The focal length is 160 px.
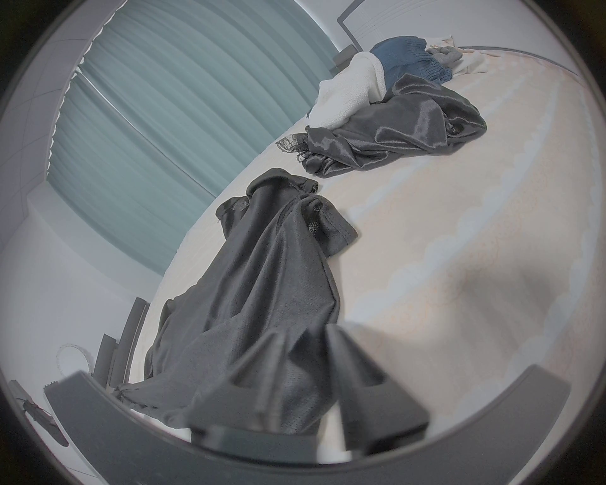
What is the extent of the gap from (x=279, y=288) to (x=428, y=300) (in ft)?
0.38

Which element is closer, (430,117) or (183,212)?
(430,117)

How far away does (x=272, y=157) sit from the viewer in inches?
21.90

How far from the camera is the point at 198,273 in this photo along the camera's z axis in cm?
32.9

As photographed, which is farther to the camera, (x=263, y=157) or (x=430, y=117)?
(x=263, y=157)

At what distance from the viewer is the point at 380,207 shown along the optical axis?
0.407 ft

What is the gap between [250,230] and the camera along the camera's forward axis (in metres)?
0.20

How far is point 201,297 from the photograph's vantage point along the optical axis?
25.2 cm

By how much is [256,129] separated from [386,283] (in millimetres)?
1502

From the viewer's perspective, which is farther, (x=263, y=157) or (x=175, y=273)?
(x=263, y=157)

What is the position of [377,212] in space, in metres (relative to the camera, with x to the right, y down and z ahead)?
(0.060, -0.024, 0.123)

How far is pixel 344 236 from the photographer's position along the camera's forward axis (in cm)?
13.3

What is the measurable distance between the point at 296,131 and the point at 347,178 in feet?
1.94

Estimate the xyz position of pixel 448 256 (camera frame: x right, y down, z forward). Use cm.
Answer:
(8.0, 0.8, 7.1)

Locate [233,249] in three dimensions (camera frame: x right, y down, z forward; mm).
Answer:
(-95, 10, 216)

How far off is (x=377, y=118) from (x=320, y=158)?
89 mm

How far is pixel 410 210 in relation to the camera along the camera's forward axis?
0.10 metres

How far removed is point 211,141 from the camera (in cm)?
113.9

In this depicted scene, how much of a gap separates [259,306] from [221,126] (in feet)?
4.98

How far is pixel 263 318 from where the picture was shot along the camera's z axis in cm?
13.4

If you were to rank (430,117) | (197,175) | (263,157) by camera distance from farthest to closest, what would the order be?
(197,175)
(263,157)
(430,117)

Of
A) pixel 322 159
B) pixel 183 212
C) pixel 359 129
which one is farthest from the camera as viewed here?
pixel 183 212

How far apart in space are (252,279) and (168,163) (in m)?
1.69
